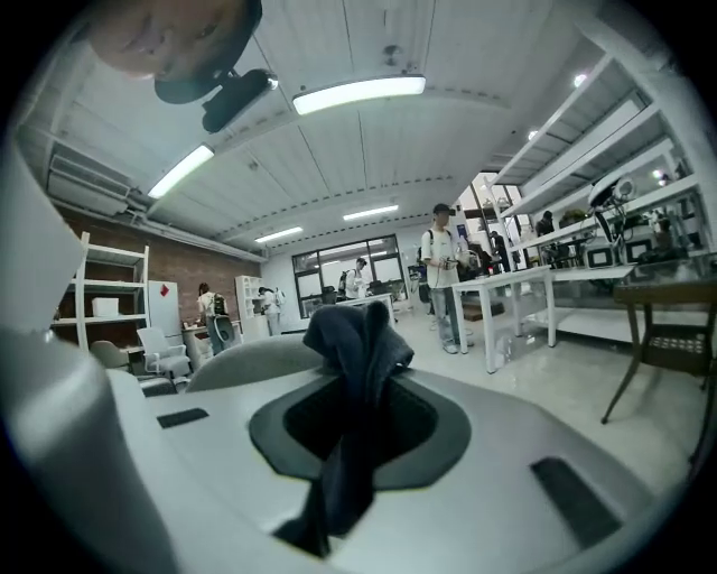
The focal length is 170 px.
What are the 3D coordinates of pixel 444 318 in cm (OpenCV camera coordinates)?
(99.0, 44.3, 191.4)

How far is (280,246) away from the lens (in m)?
4.994

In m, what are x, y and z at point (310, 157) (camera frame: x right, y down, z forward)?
(-0.768, -1.847, 2.094)

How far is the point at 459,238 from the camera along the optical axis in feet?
16.279

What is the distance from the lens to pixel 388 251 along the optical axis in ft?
16.570

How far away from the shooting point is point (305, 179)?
256.3 cm

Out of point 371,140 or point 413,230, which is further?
point 413,230

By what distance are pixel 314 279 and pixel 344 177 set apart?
3091 millimetres

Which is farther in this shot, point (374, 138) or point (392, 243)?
point (392, 243)

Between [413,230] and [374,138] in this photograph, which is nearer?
[374,138]

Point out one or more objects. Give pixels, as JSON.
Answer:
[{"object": "cloth", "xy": [360, 335]}]

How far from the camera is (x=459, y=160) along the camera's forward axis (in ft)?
8.198

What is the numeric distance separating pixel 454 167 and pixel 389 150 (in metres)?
1.491

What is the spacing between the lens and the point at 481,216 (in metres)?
5.064

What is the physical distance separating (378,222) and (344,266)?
5.483 feet

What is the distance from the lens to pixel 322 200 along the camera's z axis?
10.781 feet

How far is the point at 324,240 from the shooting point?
16.407 ft

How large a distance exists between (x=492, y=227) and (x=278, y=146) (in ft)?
21.789
